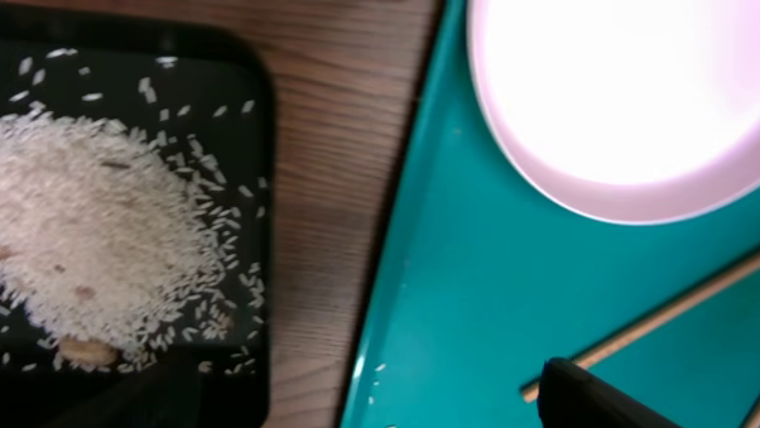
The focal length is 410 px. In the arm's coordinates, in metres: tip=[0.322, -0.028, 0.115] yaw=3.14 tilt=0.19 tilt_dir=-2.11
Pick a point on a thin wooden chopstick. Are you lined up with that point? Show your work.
Thin wooden chopstick: pixel (716, 284)
Where the gripper would land: (347, 225)
Gap right in the picture ≈ 0.217 m
Gap up in the picture ≈ -0.041 m
Picture right, in the arm's axes = (cos(yaw), sin(yaw)) = (cos(3.14), sin(3.14)) = (-1.000, 0.002)
Picture up, in the arm's axes = (-sin(yaw), cos(yaw)) = (-0.002, -1.000)
Move = gap right × picture right + gap up × picture up = 0.217 × (-1.000, 0.002) + (-0.041) × (-0.002, -1.000) = (-0.217, 0.041) m
Goal = tip + move = (0.322, -0.028) + (-0.217, 0.041) = (0.105, 0.013) m
Distance to move = √((-0.217)² + 0.041²) = 0.221 m
Lined up (within 0.02 m)? 0.221 ≥ 0.02, so no
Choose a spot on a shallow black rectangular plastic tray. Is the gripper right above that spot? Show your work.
Shallow black rectangular plastic tray: pixel (216, 76)
Where the gripper would land: (347, 225)
Gap right in the picture ≈ -0.057 m
Gap up in the picture ≈ 0.071 m
Picture right, in the arm's axes = (cos(yaw), sin(yaw)) = (cos(3.14), sin(3.14)) = (-1.000, 0.002)
Picture up, in the arm's axes = (-sin(yaw), cos(yaw)) = (-0.002, -1.000)
Move = gap right × picture right + gap up × picture up = -0.057 × (-1.000, 0.002) + 0.071 × (-0.002, -1.000) = (0.057, -0.071) m
Goal = tip + move = (0.322, -0.028) + (0.057, -0.071) = (0.379, -0.099) m
Distance to move = √(0.057² + (-0.071)²) = 0.091 m
Lined up (within 0.02 m)? 0.091 ≥ 0.02, so no
